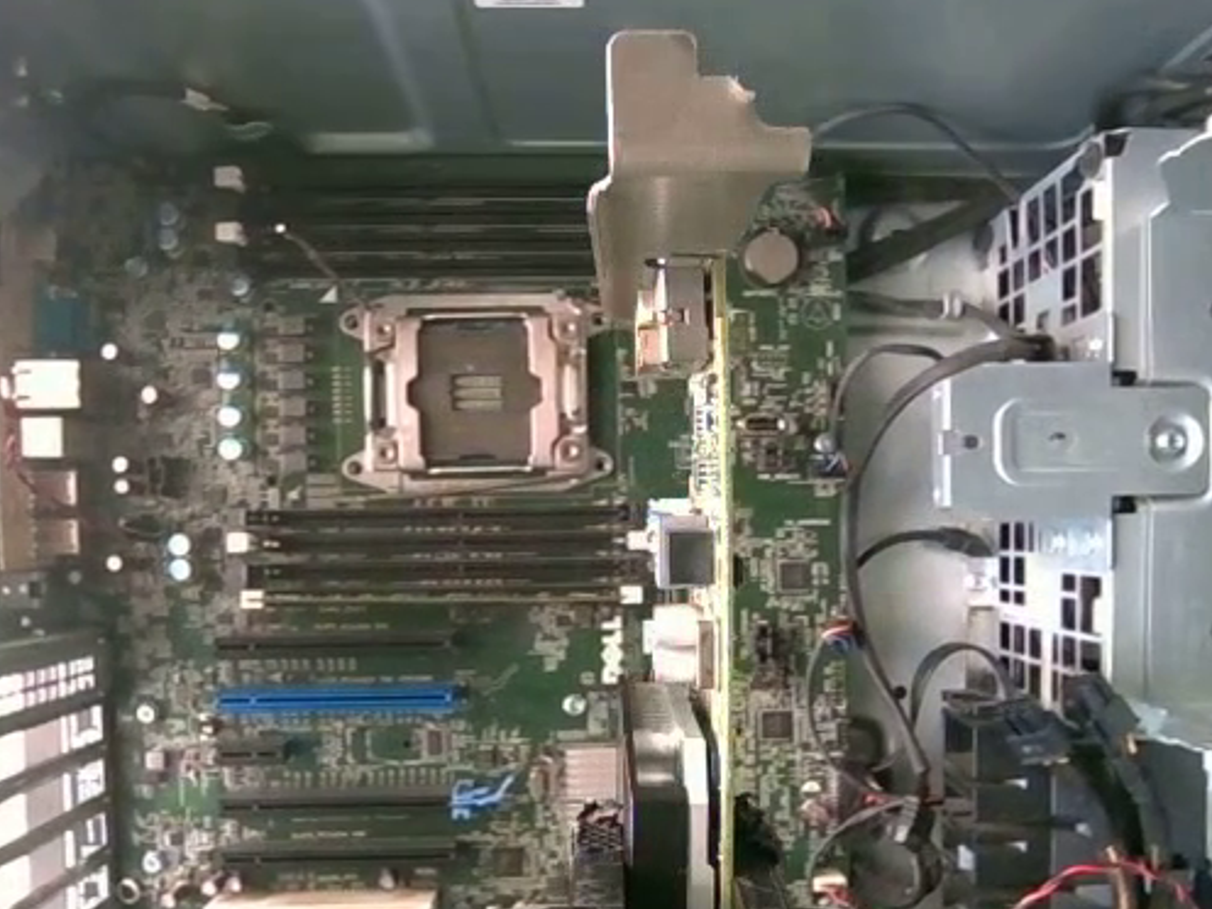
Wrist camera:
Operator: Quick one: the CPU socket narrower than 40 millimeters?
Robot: No
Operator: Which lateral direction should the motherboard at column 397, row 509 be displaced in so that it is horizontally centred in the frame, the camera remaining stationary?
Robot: right
